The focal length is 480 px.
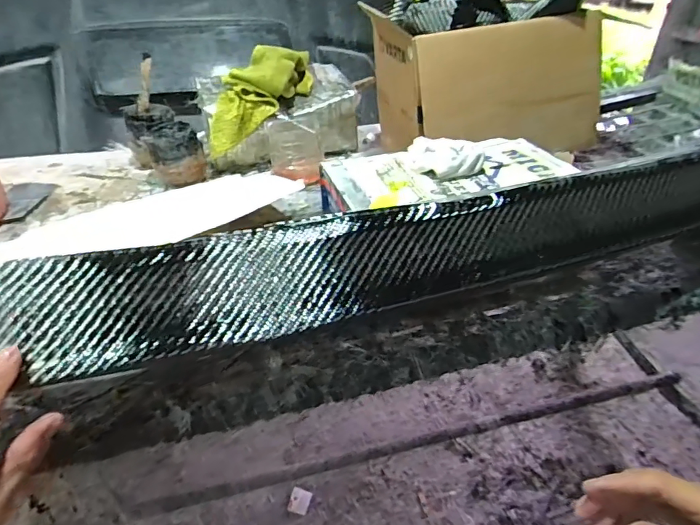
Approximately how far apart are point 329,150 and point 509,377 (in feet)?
3.11

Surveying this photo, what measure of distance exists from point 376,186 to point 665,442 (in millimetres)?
1247

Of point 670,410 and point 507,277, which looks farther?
point 670,410

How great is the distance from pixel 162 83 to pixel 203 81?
740 millimetres

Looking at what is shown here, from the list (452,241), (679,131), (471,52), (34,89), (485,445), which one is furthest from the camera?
(34,89)

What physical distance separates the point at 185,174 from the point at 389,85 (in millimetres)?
333

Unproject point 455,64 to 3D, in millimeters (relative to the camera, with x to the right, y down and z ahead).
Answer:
(132, -250, 603)

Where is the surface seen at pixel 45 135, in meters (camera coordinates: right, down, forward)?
(-0.913, -0.380, 1.436)

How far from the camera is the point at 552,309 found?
457 millimetres

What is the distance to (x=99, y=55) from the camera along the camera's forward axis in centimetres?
149.2

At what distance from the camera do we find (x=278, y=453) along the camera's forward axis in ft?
3.92

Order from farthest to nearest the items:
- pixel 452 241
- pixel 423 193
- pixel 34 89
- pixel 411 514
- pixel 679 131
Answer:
1. pixel 34 89
2. pixel 411 514
3. pixel 679 131
4. pixel 423 193
5. pixel 452 241

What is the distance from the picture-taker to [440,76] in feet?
1.98

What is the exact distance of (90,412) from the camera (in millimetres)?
370

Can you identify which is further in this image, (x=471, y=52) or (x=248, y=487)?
(x=248, y=487)

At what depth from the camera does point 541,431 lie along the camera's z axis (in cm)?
127.0

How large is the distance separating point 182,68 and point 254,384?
138.6 centimetres

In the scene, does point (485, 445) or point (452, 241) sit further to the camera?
point (485, 445)

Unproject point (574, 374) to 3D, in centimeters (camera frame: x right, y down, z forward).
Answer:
(67.3, 33.7, 143.3)

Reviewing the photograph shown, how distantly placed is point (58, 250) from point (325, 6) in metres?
1.25

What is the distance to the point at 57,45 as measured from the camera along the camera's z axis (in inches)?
54.57

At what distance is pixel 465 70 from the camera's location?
0.61 m

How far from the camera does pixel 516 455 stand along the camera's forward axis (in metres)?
1.19
